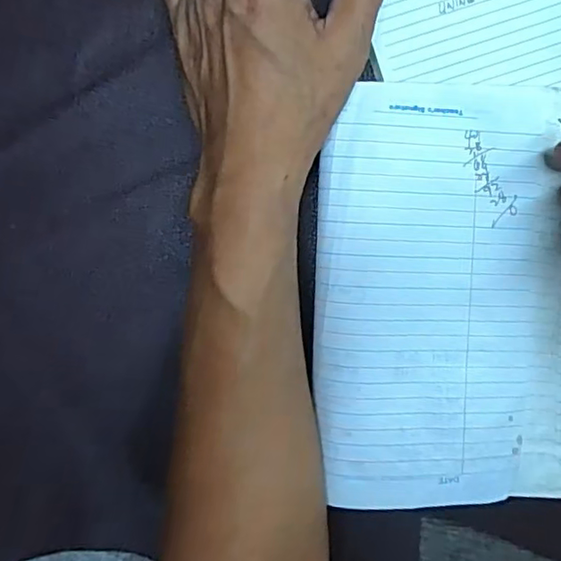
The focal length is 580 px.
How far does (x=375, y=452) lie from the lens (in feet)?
0.965

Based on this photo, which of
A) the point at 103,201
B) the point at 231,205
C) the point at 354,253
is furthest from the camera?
the point at 103,201

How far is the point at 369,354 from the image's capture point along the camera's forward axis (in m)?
0.286

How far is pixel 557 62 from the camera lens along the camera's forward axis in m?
0.259

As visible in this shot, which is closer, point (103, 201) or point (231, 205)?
point (231, 205)

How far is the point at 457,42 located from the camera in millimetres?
268

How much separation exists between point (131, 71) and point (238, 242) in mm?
111

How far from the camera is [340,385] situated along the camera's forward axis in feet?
0.951

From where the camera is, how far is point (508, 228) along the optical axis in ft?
0.894

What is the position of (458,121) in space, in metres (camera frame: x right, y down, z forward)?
(0.088, -0.077, 0.265)

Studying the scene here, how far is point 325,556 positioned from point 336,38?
248 mm

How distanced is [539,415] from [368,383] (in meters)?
0.094

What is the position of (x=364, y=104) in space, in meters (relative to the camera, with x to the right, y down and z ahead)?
(0.041, -0.085, 0.269)

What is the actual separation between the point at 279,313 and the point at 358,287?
0.043 m

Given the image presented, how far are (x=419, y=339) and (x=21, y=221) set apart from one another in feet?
0.675

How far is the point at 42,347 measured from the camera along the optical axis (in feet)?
1.107

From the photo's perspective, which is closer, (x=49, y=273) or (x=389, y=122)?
(x=389, y=122)

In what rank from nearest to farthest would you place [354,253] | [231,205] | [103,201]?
[231,205] → [354,253] → [103,201]

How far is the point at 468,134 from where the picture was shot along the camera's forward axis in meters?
0.266

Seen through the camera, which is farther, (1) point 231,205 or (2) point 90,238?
(2) point 90,238

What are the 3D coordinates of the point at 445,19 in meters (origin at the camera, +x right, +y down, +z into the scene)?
(0.082, -0.129, 0.266)

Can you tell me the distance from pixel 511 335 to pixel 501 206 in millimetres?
66

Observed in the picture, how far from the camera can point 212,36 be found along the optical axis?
0.250m
